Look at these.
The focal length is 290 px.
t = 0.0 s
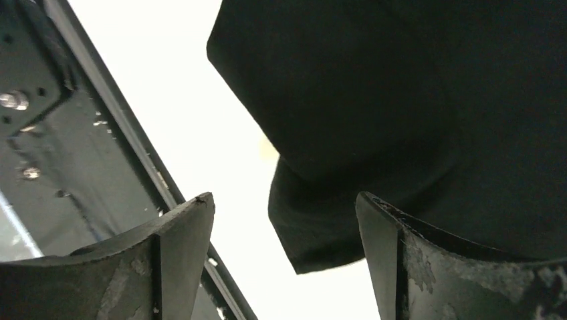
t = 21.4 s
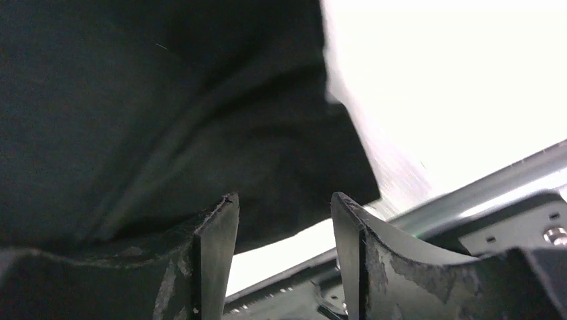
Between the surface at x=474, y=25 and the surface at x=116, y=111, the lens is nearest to the surface at x=474, y=25.
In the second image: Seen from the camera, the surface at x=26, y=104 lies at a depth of 0.18 m.
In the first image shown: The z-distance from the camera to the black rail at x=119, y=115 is 0.20 m.
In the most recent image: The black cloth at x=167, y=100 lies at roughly 0.17 m from the camera.
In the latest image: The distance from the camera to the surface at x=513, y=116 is 0.16 m.
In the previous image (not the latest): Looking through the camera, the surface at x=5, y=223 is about 0.24 m away.
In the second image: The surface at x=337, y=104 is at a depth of 0.16 m.
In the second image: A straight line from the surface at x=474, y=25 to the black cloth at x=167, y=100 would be 0.16 m long.
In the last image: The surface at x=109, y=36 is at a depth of 0.15 m.
